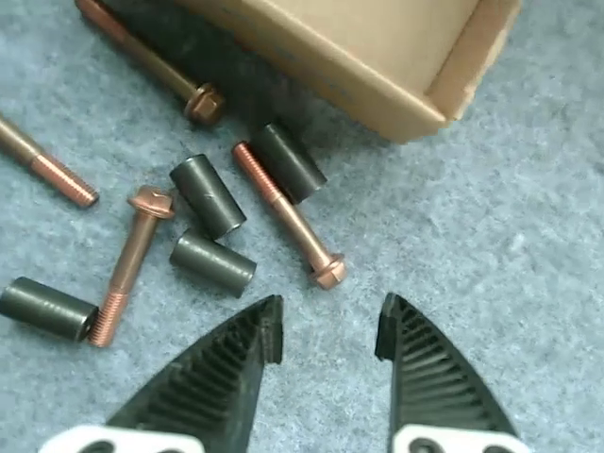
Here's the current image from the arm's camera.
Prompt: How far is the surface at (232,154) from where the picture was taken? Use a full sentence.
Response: From the viewpoint of this photo, the surface at (232,154) is 190 mm away.

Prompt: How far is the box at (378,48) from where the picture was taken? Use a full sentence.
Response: From the viewpoint of this photo, the box at (378,48) is 194 mm away.

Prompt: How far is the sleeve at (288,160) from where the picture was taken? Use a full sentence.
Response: From the viewpoint of this photo, the sleeve at (288,160) is 180 mm away.

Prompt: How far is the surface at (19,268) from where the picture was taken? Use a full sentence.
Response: From the viewpoint of this photo, the surface at (19,268) is 187 mm away.

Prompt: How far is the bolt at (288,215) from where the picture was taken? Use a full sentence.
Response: From the viewpoint of this photo, the bolt at (288,215) is 187 mm away.

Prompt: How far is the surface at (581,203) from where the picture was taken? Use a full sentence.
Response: From the viewpoint of this photo, the surface at (581,203) is 209 mm away.

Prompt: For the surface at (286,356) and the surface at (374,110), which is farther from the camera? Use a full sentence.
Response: In this photo, of the surface at (286,356) and the surface at (374,110), the more distant one is the surface at (286,356).

